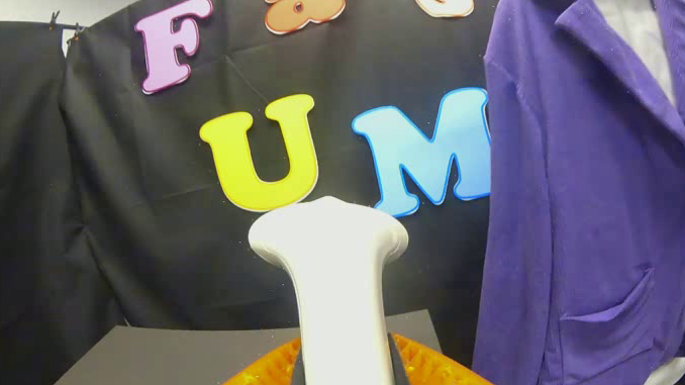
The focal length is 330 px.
1. Find the distance between the purple cardigan at (603, 194) and the camera.
approx. 23.1cm
2. Check whether the point at (457, 183) lies at a greater depth than the white garment steamer at (340, 295). True or false?
true
3. Please give distance of the white garment steamer at (340, 295) from the point at (304, 363).
approx. 3.6cm
4. Out of the point at (116, 307) and the point at (304, 363), which one is the farther away?
the point at (116, 307)
5. Find the depth of the point at (168, 55).
approx. 77.6cm
6. Is the point at (504, 164) less than 10cm out from the lens? True or false?
false
7. please estimate depth for the point at (531, 268)
approx. 26.7cm
